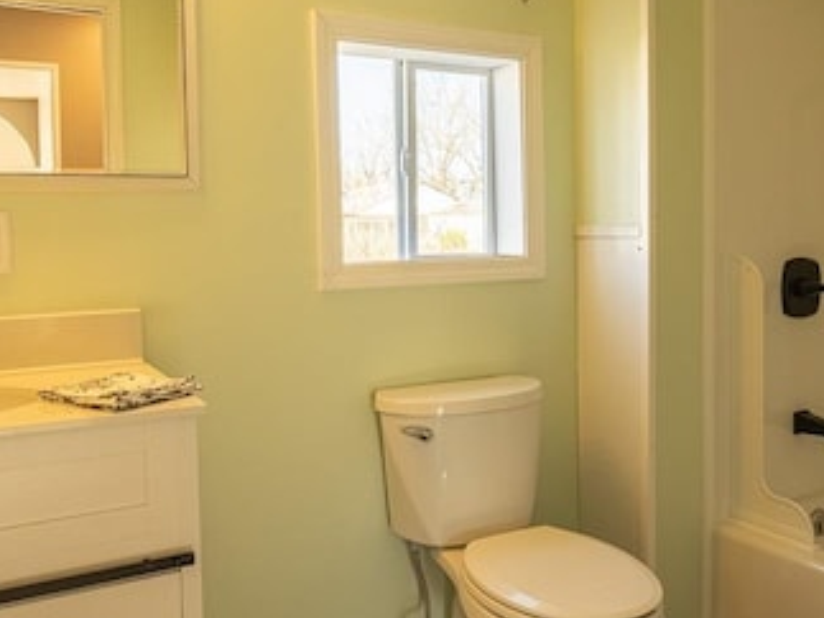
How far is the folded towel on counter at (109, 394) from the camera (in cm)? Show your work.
Edges: (42, 398), (200, 385)
Actual size ≈ 26.1 cm
Apparent size = √((200 − 42)² + (398 − 385)²) = 159 px
Focal length ≈ 780 px
Depth = focal length × actual size ÷ apparent size = 780 × 26.1 ÷ 159 = 128.0 cm
